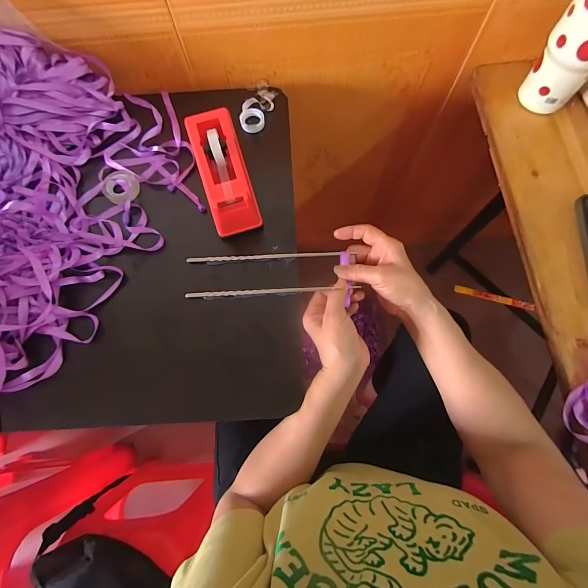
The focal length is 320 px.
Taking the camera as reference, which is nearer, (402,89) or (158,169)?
(158,169)

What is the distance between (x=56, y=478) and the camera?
838 millimetres

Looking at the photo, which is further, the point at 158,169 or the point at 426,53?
the point at 426,53

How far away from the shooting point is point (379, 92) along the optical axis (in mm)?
588

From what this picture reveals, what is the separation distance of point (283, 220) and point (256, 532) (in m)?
0.36

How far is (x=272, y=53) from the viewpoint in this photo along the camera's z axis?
0.51 meters

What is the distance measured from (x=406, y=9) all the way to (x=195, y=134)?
14.09 inches

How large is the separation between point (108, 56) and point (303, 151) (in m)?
0.38

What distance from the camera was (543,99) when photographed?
0.49 metres

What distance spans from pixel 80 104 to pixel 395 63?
50.0 centimetres

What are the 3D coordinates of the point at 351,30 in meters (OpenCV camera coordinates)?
(0.088, -0.401, 0.489)

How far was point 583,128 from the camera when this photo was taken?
0.51 meters

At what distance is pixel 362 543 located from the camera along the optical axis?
26.4cm

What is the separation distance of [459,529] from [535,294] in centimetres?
31.9

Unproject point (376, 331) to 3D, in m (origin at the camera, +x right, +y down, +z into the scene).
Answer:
(0.275, 0.126, 1.070)

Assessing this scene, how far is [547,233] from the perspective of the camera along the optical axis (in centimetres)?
45.2

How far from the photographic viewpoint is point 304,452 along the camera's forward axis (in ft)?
1.22

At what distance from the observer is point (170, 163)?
481 mm

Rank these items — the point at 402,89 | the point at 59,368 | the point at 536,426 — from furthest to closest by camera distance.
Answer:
the point at 402,89
the point at 59,368
the point at 536,426

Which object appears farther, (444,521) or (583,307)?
(583,307)

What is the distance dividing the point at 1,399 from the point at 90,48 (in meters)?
0.50

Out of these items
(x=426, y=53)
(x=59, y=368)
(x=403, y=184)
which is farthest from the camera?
(x=403, y=184)

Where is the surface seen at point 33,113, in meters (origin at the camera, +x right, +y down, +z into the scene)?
(-0.378, -0.262, 0.465)
